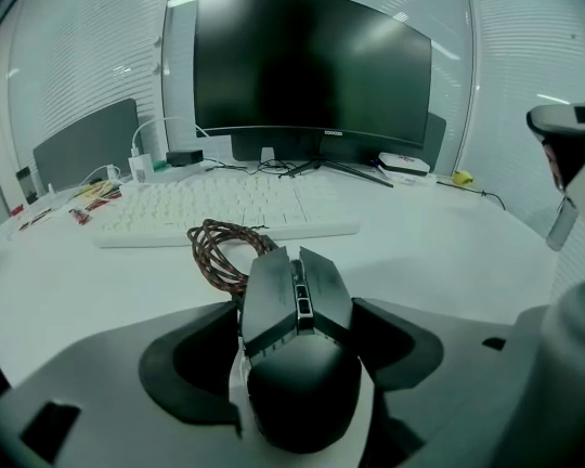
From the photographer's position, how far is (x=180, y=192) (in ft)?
0.691

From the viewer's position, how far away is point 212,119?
0.275m

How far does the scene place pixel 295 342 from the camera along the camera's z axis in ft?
0.266

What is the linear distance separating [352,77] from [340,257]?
1.294 ft

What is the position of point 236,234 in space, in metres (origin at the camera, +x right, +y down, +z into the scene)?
(-0.055, 0.001, 0.158)

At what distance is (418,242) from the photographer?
0.196 m

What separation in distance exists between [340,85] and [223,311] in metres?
0.439

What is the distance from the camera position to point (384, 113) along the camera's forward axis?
0.314 m

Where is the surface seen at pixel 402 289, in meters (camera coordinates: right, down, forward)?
(0.106, 0.056, 0.136)

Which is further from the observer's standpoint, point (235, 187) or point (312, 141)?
point (312, 141)

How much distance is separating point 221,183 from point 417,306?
291 millimetres

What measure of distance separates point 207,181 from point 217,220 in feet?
0.365

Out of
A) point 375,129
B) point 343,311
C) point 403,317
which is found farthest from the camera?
point 375,129

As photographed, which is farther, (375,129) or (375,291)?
(375,129)

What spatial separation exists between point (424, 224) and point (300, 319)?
273 millimetres

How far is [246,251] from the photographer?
164mm

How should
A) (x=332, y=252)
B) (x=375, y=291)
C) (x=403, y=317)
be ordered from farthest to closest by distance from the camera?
1. (x=332, y=252)
2. (x=375, y=291)
3. (x=403, y=317)

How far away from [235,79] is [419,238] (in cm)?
43.7

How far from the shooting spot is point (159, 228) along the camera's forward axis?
0.158 metres

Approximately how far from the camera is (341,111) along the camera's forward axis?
12.00 inches

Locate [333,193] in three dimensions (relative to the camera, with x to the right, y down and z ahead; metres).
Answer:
(0.063, -0.063, 0.243)

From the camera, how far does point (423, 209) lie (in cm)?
28.1
